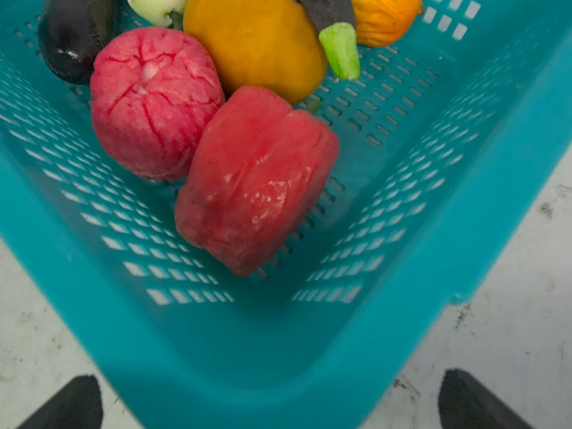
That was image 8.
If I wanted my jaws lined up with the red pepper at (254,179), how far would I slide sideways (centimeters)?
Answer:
Left 0.3 centimeters
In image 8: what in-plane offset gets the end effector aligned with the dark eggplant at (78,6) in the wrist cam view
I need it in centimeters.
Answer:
Left 11.0 centimeters, up 7.9 centimeters
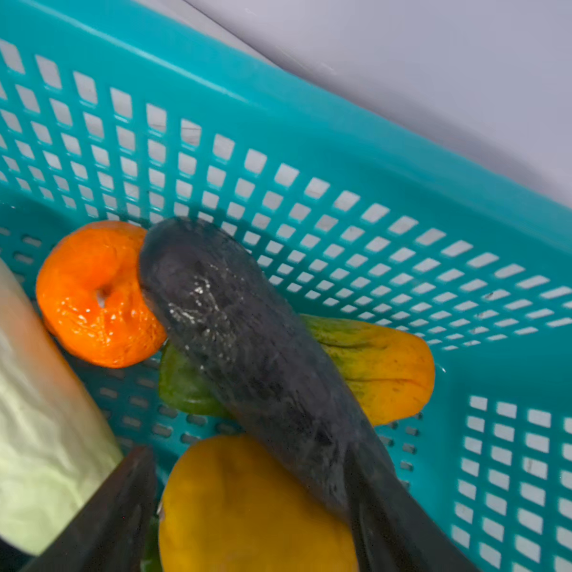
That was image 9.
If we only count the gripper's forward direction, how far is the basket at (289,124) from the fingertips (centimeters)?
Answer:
~3.8 centimeters
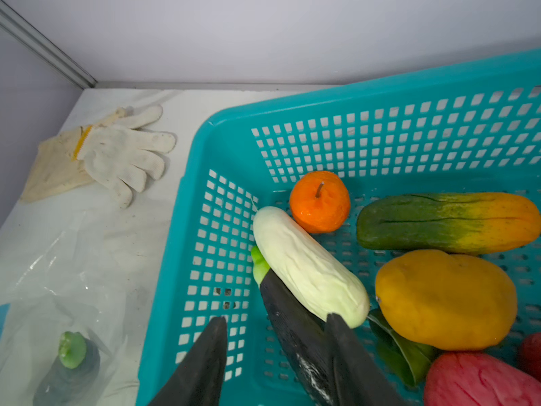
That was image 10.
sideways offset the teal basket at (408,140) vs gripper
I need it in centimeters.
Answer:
Right 11.9 centimeters
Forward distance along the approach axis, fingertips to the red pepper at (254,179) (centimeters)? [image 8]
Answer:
~6.8 centimeters
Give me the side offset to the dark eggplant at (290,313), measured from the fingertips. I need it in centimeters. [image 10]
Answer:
Right 1.7 centimeters
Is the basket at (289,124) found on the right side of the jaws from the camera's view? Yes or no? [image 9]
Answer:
Yes
